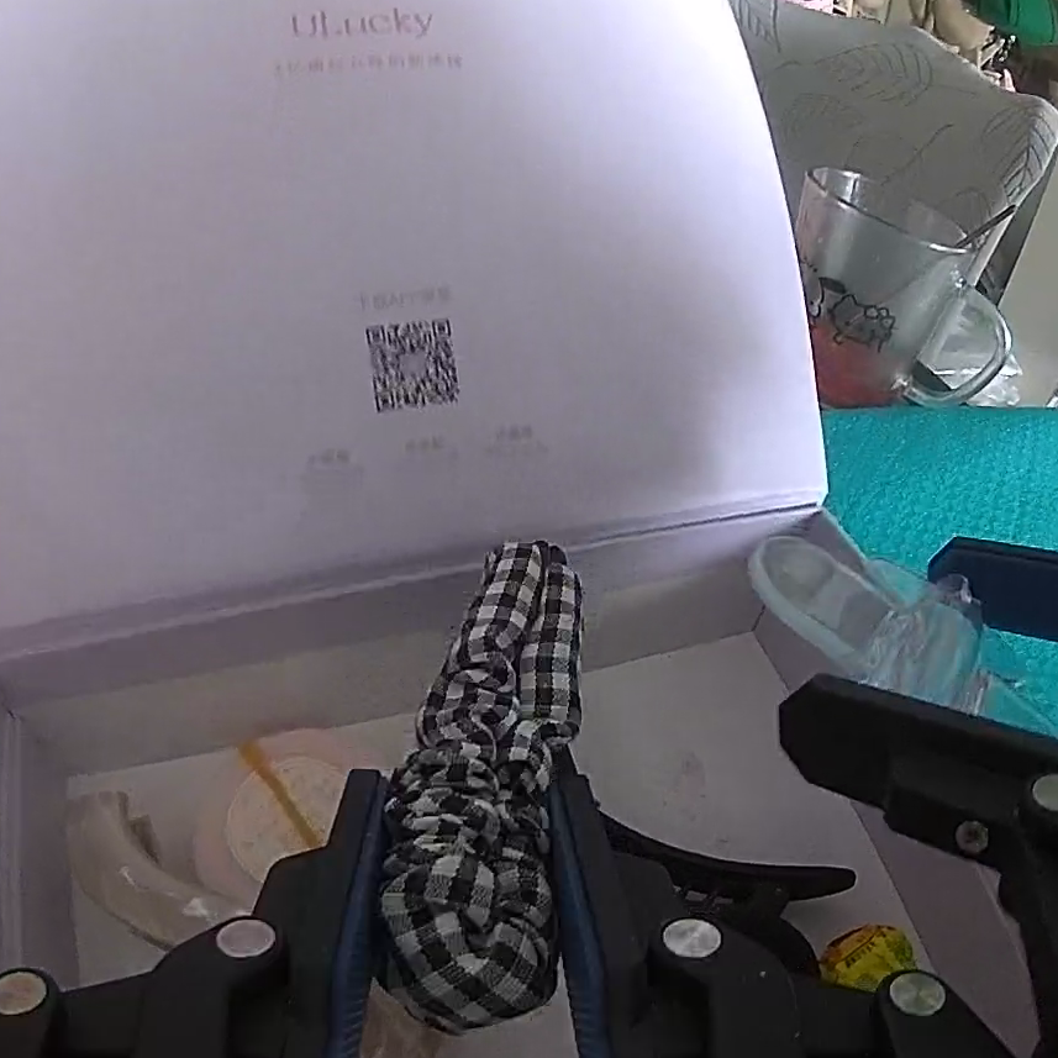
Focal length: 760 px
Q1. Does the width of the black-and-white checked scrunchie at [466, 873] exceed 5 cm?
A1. nope

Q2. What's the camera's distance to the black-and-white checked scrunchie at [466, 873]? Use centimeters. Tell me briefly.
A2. Along the camera's viewing axis, the black-and-white checked scrunchie at [466, 873] is 9.2 cm out.

